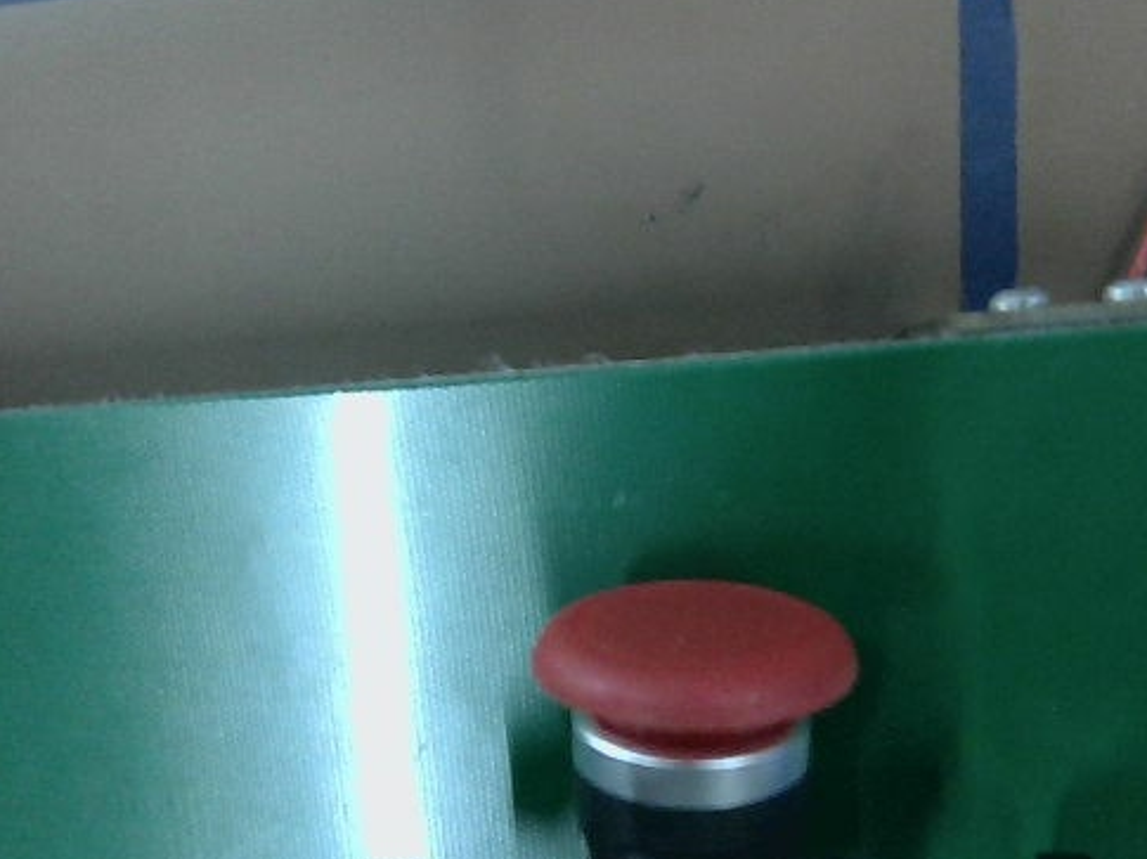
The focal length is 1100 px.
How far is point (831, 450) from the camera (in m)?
0.15
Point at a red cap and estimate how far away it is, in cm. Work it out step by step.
Position in the image: (694, 651)
Edge pixels: (533, 667), (857, 667)
Apparent size = 857 - 533 = 324 px
Real size: about 4.1 cm
Distance from the camera = focal length * real size / apparent size = 1100 * 4.1 / 324 = 13.9 cm
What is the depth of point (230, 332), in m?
0.23
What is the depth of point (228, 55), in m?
0.23
